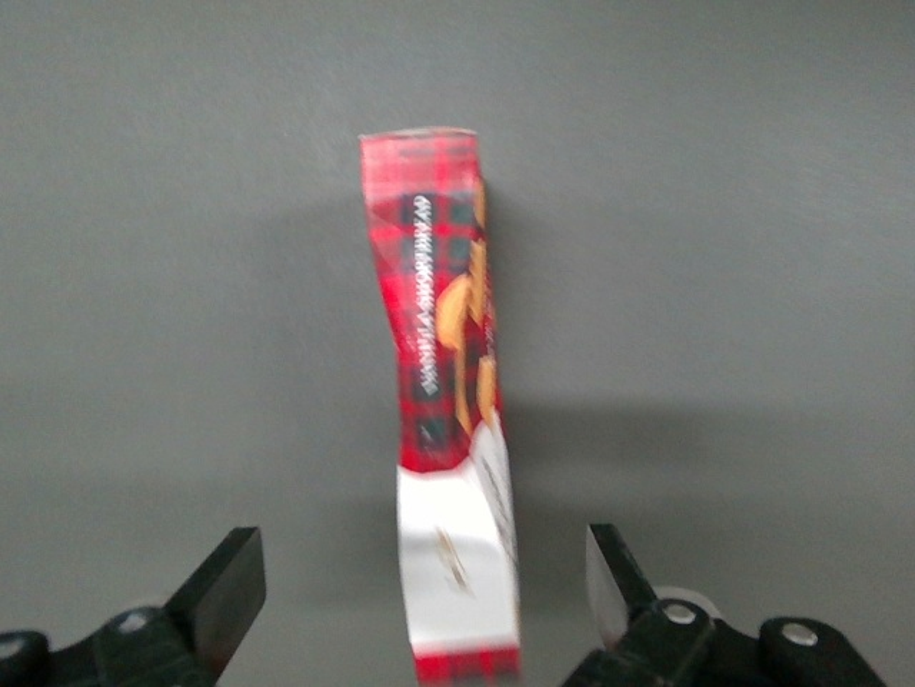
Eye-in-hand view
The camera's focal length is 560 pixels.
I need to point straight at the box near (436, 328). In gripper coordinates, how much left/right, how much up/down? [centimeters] right 0.4 cm, up 5.5 cm
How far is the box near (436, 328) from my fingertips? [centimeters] 6.7 cm
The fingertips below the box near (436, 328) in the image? yes
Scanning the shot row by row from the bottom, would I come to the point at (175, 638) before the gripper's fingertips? yes
